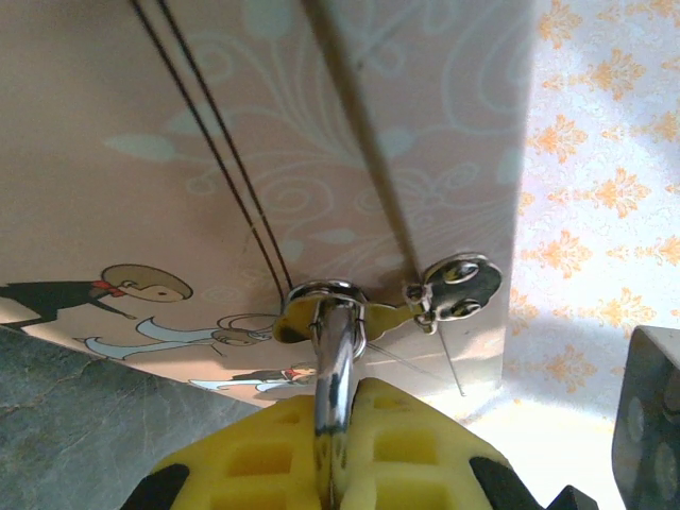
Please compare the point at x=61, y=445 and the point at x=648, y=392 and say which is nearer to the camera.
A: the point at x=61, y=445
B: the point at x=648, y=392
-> B
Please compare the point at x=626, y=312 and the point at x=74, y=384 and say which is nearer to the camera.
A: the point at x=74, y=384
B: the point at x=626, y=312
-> A
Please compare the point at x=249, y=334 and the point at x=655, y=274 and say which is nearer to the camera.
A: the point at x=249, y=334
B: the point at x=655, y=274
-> A
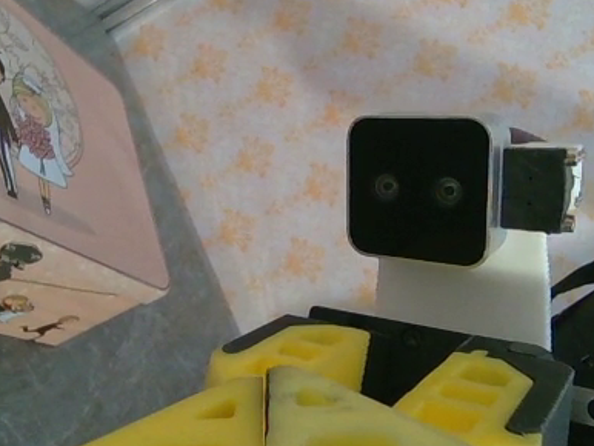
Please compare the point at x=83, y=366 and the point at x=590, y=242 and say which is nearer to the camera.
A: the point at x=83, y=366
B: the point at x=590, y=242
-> A
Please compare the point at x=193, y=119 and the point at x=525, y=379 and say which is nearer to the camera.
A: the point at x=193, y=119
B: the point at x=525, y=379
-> B
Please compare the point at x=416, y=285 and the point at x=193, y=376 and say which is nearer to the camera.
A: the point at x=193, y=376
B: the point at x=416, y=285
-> B
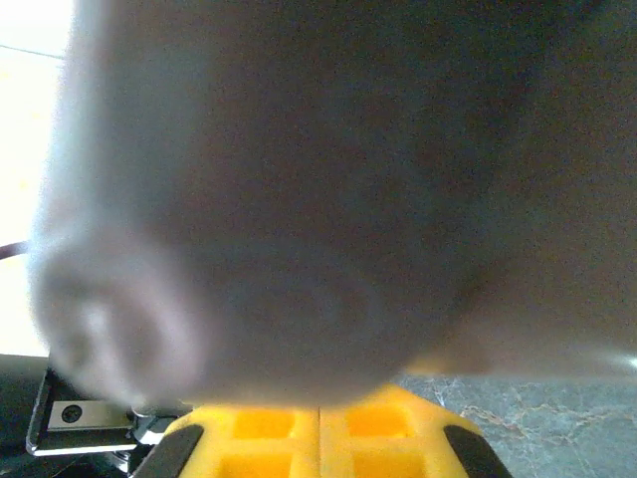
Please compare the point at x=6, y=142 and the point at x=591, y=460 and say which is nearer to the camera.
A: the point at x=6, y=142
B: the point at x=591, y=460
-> B
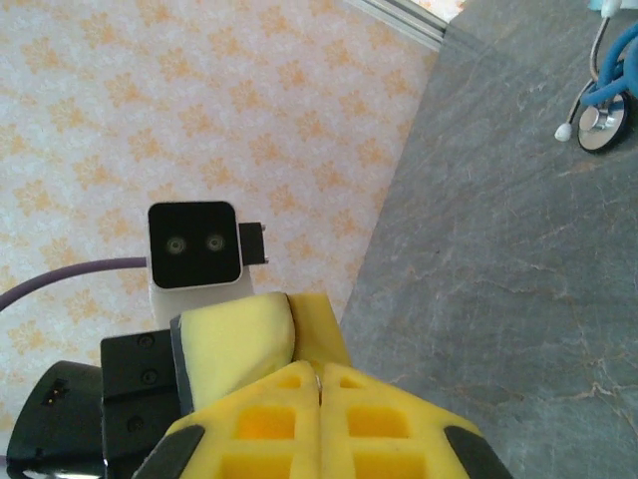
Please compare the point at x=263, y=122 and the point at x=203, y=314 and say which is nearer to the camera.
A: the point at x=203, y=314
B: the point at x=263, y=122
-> A
